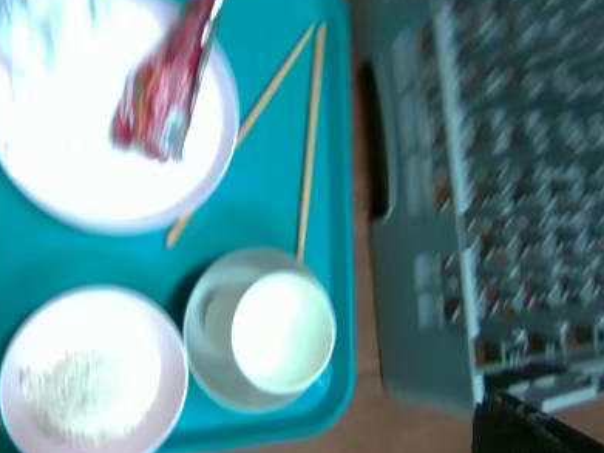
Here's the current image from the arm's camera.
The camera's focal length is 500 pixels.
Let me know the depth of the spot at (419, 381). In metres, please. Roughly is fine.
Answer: 0.44 m
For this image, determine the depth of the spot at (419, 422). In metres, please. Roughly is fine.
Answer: 0.50 m
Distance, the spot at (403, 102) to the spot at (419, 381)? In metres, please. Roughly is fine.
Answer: 0.24 m
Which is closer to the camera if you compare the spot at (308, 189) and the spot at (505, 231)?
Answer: the spot at (308, 189)
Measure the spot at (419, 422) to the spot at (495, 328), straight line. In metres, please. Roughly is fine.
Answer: 0.12 m
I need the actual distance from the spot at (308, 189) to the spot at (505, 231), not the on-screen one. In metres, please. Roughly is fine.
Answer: 0.23 m
